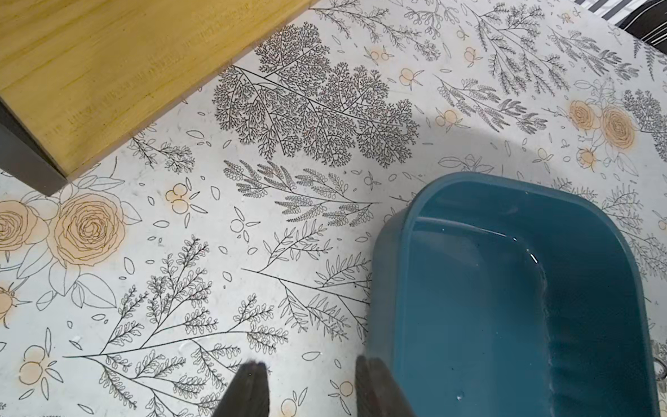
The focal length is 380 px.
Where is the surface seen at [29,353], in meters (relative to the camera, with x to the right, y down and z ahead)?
(-0.159, 0.070, 0.196)

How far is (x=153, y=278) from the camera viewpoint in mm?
220

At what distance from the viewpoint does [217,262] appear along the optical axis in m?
0.233

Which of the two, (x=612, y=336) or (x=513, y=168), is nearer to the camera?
(x=612, y=336)

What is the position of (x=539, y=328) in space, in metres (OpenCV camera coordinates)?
(0.146, 0.078, 0.297)

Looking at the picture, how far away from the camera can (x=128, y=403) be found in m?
0.209

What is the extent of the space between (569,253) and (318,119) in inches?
7.58

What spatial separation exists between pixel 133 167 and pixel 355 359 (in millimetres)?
177

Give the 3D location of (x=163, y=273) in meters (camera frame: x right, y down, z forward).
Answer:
(-0.100, 0.035, 0.222)

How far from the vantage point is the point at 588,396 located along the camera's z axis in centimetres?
27.0

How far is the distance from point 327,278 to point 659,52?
42.0 cm

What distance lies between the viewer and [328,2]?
286 mm

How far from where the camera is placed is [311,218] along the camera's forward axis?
256 millimetres

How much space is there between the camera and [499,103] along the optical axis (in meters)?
0.325

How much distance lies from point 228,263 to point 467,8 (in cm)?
28.6

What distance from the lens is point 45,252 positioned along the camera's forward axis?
20.3 centimetres

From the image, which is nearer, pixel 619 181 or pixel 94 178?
pixel 94 178

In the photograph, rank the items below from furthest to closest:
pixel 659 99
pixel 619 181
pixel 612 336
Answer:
1. pixel 659 99
2. pixel 619 181
3. pixel 612 336

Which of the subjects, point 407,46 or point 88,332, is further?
point 407,46

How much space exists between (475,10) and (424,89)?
98 millimetres

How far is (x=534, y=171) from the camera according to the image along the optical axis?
32.6 centimetres

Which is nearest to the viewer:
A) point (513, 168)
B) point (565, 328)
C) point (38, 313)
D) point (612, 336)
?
point (38, 313)

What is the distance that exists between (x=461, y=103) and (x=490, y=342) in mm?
167
